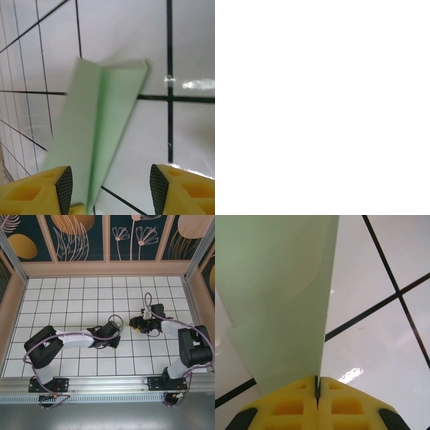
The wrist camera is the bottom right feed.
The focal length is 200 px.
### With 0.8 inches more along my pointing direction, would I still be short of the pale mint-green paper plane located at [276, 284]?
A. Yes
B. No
A

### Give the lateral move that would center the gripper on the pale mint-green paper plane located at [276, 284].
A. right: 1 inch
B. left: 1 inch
B

